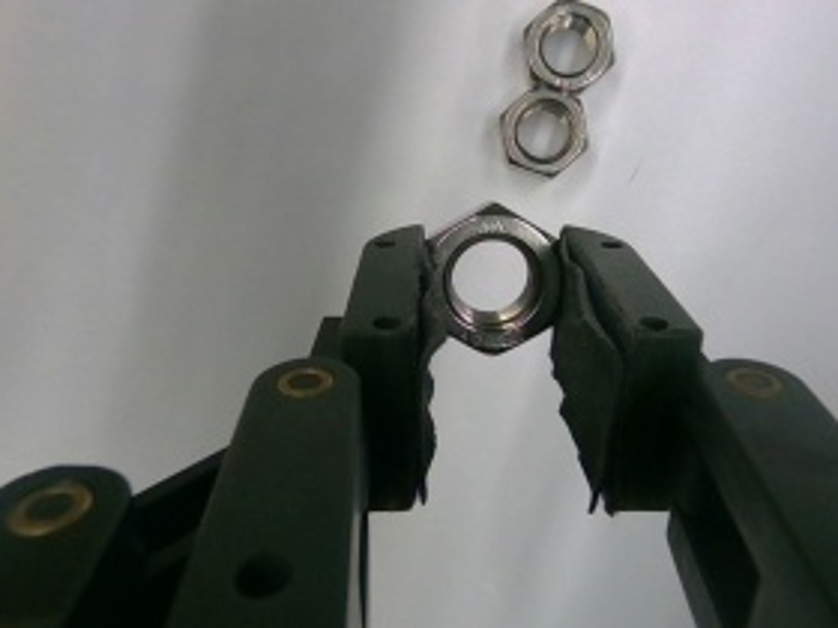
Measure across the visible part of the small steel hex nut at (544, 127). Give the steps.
Real size ~ 2.1 cm
Edge pixels: (544, 91), (544, 174)
Size in pixels = 174 - 91 = 83 px
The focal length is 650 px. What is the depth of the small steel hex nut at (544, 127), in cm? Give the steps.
Depth = focal length * real size / size in pixels = 650 * 2.1 / 83 = 16.4 cm
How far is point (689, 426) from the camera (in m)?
0.080
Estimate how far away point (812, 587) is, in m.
0.051
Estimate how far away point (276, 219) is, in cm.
18.3
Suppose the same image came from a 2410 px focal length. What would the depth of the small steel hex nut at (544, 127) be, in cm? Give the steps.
Depth = focal length * real size / size in pixels = 2410 * 2.1 / 83 = 61.0 cm
